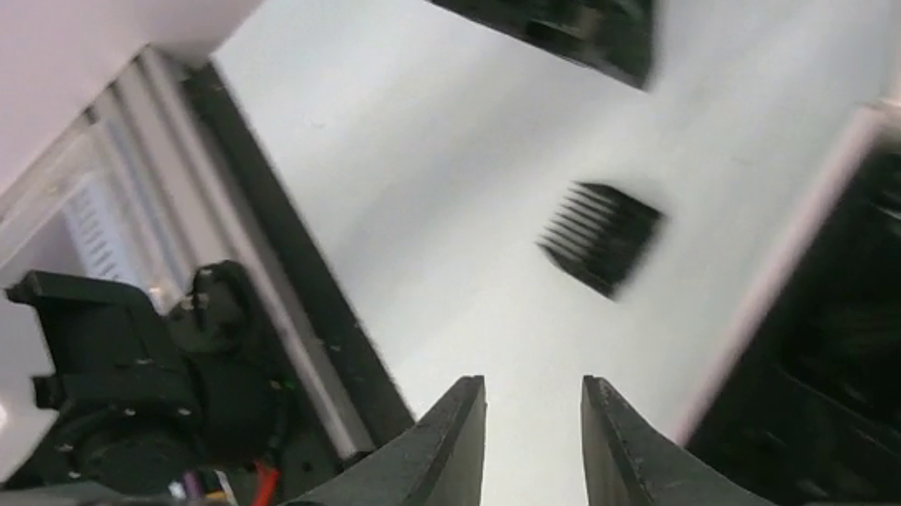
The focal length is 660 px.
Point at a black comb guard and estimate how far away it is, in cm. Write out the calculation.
Pixel: (600, 233)
Opposite edges: (574, 277), (624, 194)
Size in pixels = sqrt((624 - 574)**2 + (277 - 194)**2) = 97 px
True size ~ 4.9 cm
Depth = focal length * true size / size in pixels = 660 * 4.9 / 97 = 33.3 cm
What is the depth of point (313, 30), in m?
0.44
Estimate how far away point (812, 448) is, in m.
0.24
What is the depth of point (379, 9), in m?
0.42
